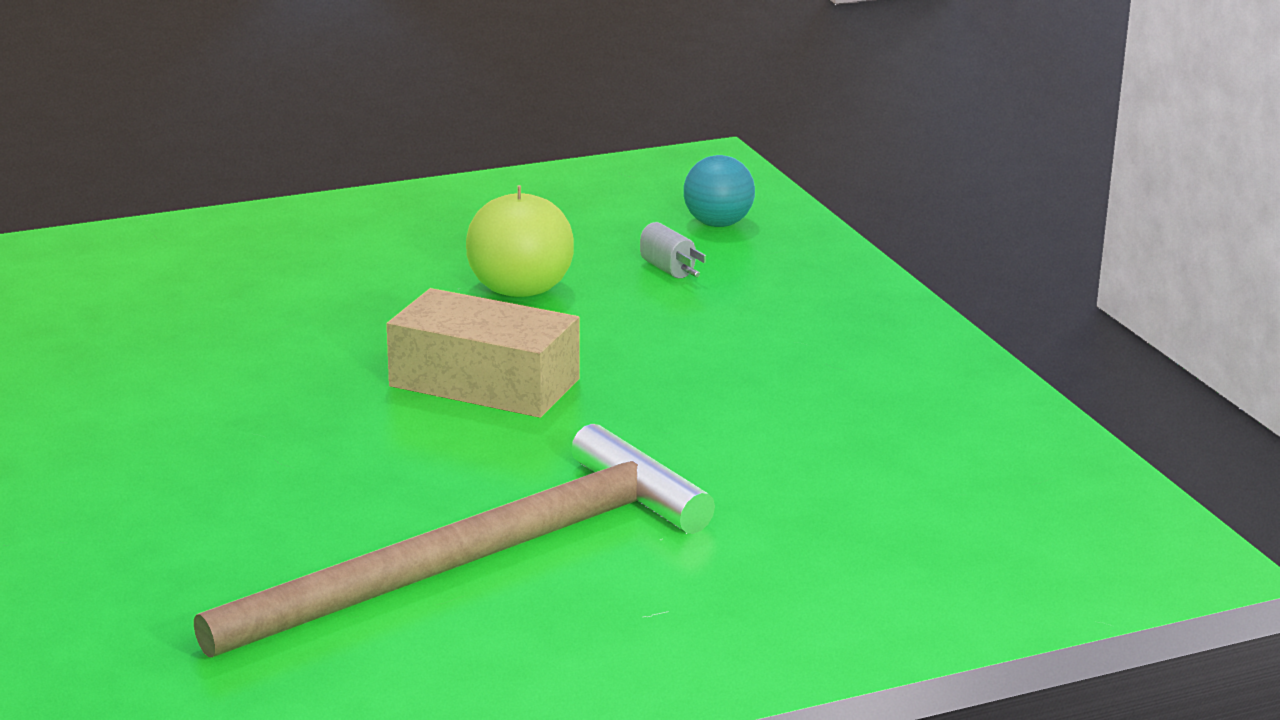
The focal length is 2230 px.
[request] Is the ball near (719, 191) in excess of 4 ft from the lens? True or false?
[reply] true
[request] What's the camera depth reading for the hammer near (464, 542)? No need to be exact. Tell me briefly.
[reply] Somewhere near 4 ft.
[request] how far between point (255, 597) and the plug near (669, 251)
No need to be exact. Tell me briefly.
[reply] About 2 ft apart.
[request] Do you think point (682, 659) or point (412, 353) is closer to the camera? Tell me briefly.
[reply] point (682, 659)
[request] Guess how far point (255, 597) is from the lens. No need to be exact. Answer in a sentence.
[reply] The depth is 4 ft.
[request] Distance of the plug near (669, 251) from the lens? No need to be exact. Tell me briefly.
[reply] Depth: 5 ft.
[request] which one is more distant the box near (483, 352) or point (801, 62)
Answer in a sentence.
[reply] Point (801, 62) is the more distant one.
